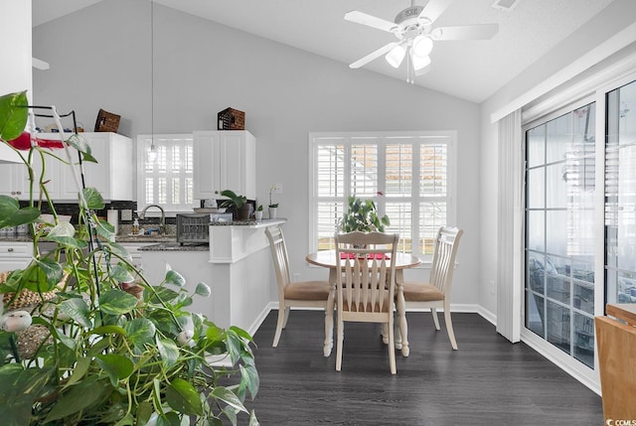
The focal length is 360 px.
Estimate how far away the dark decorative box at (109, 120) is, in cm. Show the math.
Edge pixels: (95, 119), (119, 124)
Actual size ~ 28.5 cm
Size in the image = sqrt((119 - 95)**2 + (124 - 119)**2) = 25 px
Distance = focal length * actual size / size in the image = 360 * 28.5 / 25 = 410.4 cm
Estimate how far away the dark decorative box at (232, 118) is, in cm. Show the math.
Edge pixels: (216, 118), (245, 118)
Actual size ~ 33.0 cm
Size in the image = 245 - 216 = 29 px
Distance = focal length * actual size / size in the image = 360 * 33.0 / 29 = 409.7 cm
